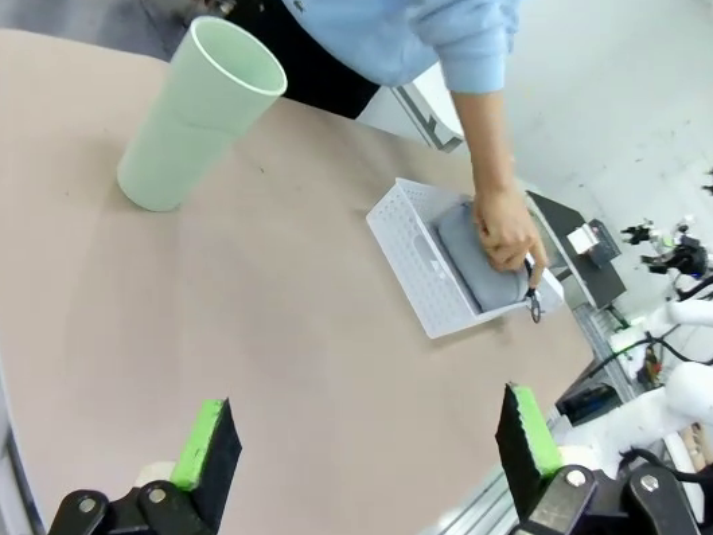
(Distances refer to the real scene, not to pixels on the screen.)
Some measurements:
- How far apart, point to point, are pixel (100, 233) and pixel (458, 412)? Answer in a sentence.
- Between pixel (100, 233) and pixel (458, 412), the distance is 441 mm.
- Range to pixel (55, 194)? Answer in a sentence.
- The distance between the lens and pixel (55, 194) is 342 mm.
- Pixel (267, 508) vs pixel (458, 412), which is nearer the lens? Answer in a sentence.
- Of pixel (267, 508) and pixel (458, 412), the shallower in depth is pixel (267, 508).
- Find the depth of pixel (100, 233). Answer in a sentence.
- Pixel (100, 233) lies at roughly 358 mm from the camera.
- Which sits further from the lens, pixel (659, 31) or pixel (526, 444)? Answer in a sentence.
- In terms of distance to the camera, between pixel (526, 444) and pixel (659, 31) the larger belongs to pixel (659, 31).
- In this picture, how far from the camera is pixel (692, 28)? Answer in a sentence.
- Pixel (692, 28) is at a depth of 2788 mm.
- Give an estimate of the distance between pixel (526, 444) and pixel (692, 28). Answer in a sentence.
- The distance from pixel (526, 444) to pixel (692, 28) is 4140 mm.
